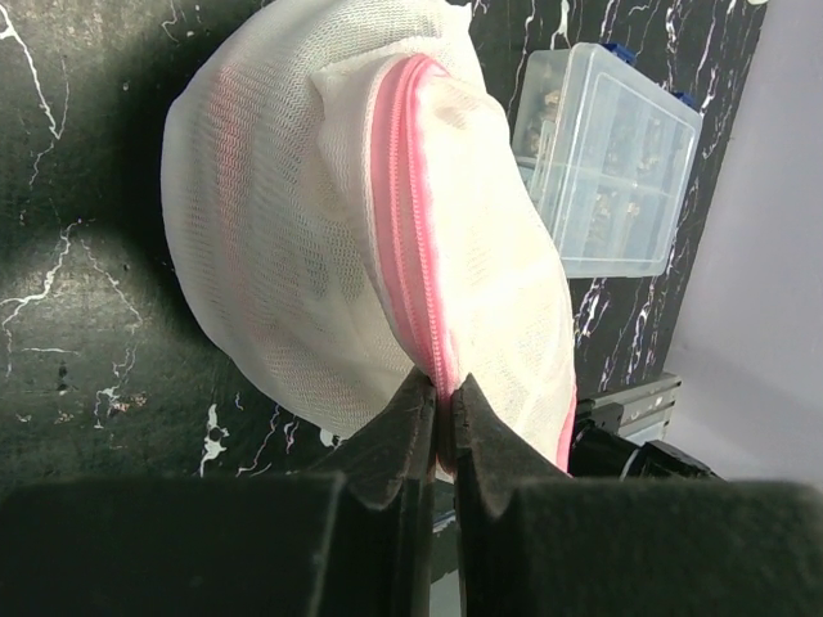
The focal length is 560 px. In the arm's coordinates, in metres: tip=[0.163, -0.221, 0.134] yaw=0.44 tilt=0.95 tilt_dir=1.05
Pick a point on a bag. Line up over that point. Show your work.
Bag: at (364, 253)
Going straight down, the gripper lands at: (391, 357)
Offset right in the image ≈ -0.015 m
Offset up in the image ≈ 0.037 m
Image right, in the arm's axes = (cos(yaw), sin(yaw)) = (cos(0.44), sin(0.44)) = (0.905, 0.426)
Image up, in the arm's axes = (-sin(yaw), cos(yaw)) = (-0.426, 0.905)
Move = offset right · image right + offset up · image up = -0.015 · (0.905, 0.426) + 0.037 · (-0.426, 0.905) = (-0.029, 0.027) m
New position = tip + move = (0.163, -0.221) + (-0.029, 0.027) = (0.134, -0.194) m
Distance to move = √((-0.029)² + 0.027²) = 0.040 m
Lined up to begin with (within 0.02 m)? 0.040 ≥ 0.02, so no
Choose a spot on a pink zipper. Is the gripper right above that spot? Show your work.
Pink zipper: at (406, 251)
Going straight down, the gripper lands at: (391, 357)
Offset right in the image ≈ -0.012 m, after correcting for the viewing angle (in raw pixels, the point is right of the landing spot)
Offset up in the image ≈ 0.039 m
Image right, in the arm's axes = (cos(yaw), sin(yaw)) = (cos(0.44), sin(0.44)) = (0.905, 0.426)
Image up, in the arm's axes = (-sin(yaw), cos(yaw)) = (-0.426, 0.905)
Move = offset right · image right + offset up · image up = -0.012 · (0.905, 0.426) + 0.039 · (-0.426, 0.905) = (-0.027, 0.030) m
New position = tip + move = (0.163, -0.221) + (-0.027, 0.030) = (0.136, -0.191) m
Distance to move = √((-0.027)² + 0.030²) = 0.040 m
Lined up (within 0.02 m)? 0.040 ≥ 0.02, so no
